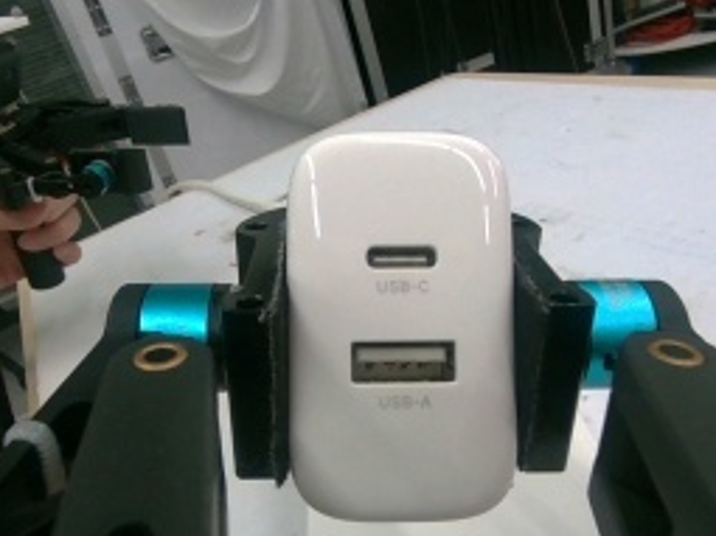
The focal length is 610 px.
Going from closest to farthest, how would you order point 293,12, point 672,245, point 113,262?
point 672,245 → point 113,262 → point 293,12

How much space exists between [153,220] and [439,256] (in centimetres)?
53.2

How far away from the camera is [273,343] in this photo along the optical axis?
84mm

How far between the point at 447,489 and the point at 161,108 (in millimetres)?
349

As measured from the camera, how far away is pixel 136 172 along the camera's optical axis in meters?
0.318

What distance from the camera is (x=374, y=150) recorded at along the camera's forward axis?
0.095 metres

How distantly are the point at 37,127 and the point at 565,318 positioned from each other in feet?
1.192

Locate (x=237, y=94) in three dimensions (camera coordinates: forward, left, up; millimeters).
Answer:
(1727, 342, 490)

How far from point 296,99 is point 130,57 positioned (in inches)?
18.53

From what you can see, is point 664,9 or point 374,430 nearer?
point 374,430

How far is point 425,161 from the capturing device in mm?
94

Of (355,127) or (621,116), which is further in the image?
(355,127)

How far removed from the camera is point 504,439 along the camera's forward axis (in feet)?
0.304

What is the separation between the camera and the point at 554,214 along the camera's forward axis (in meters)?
0.361

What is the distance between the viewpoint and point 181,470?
2.21 inches

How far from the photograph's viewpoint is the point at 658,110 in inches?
17.97

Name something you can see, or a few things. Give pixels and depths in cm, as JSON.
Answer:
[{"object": "charger", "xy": [400, 326], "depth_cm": 9.3}]

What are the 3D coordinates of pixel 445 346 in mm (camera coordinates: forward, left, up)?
(93, -13, -12)
